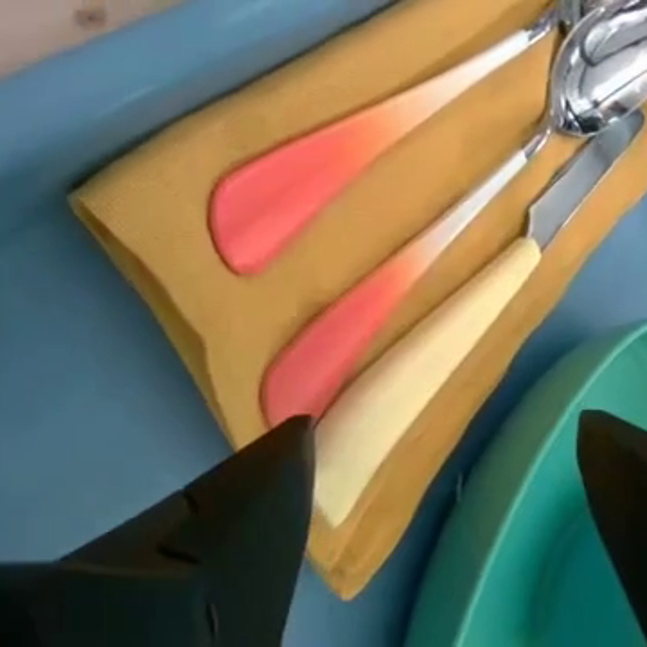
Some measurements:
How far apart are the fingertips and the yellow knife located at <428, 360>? 2.2 inches.
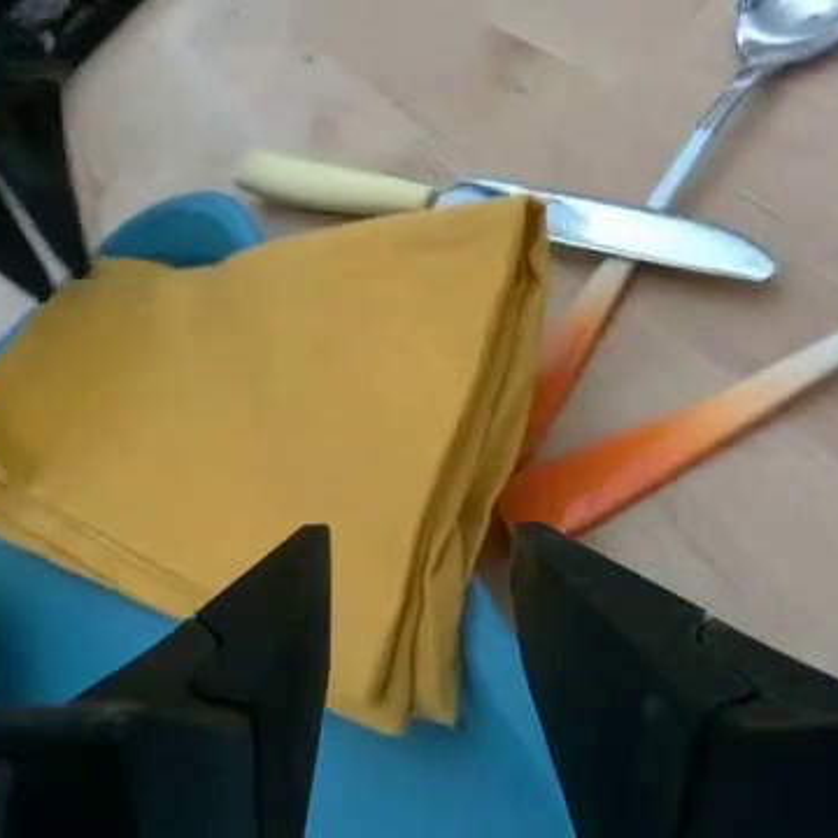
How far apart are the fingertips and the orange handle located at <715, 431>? 3.6 inches.
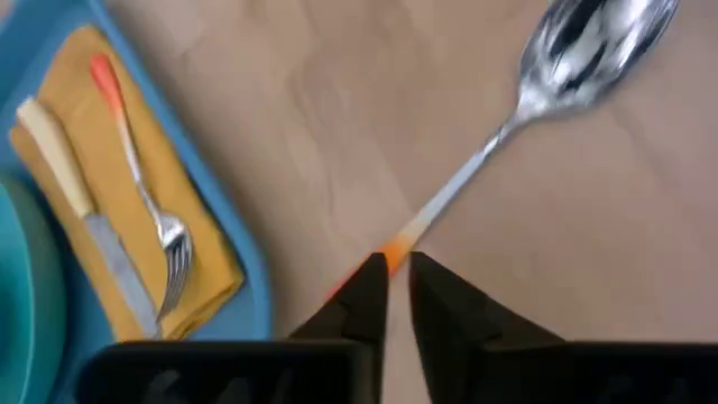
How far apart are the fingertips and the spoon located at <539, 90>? 3.9 inches.
